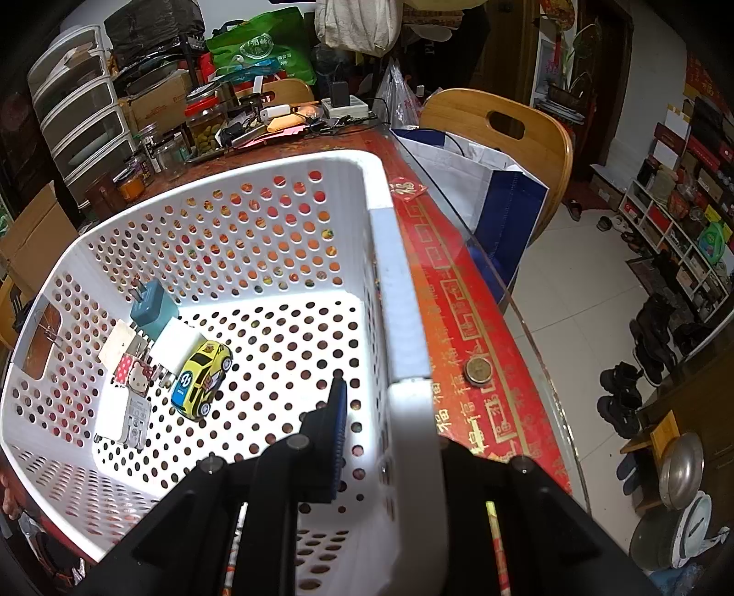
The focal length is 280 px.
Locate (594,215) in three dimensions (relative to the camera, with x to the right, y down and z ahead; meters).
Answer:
(1.903, -0.827, 1.634)

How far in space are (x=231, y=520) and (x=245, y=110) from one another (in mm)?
771

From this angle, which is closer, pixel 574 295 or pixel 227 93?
pixel 227 93

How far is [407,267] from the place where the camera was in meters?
0.09

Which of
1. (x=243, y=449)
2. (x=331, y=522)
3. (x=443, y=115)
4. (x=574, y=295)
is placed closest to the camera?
(x=331, y=522)

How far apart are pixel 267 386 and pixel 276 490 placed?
0.14 meters

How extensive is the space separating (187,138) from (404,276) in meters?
0.77

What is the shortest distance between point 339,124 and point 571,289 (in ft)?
4.57

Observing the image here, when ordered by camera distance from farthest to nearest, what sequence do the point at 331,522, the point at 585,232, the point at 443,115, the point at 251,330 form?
the point at 585,232 > the point at 443,115 > the point at 251,330 > the point at 331,522

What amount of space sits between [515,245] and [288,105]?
23.23 inches

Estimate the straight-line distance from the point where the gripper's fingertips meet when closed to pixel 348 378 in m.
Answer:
0.07

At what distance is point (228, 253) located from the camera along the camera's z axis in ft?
0.67

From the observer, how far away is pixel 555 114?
117.7 centimetres

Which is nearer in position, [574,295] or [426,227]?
[426,227]

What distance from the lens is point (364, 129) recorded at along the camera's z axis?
0.52 m

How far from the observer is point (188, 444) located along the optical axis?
166 mm

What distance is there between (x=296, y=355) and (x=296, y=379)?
0.02m

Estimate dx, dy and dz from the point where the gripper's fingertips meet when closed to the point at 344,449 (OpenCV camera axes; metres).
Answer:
(-0.013, 0.048, 0.035)

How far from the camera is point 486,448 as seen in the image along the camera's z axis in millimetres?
169

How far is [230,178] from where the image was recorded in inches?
6.15

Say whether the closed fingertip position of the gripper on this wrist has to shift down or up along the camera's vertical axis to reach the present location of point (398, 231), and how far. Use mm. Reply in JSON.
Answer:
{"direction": "up", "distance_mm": 68}

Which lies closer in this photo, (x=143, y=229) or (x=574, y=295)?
(x=143, y=229)

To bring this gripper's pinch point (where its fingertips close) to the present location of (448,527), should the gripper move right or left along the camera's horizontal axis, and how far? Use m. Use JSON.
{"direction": "right", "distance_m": 0.019}

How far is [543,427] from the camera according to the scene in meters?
0.17

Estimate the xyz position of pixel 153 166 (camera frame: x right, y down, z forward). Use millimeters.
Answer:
(-559, -398, 513)

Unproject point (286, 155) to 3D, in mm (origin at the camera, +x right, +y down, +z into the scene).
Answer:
(-151, -310, 467)

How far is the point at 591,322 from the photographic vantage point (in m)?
1.09
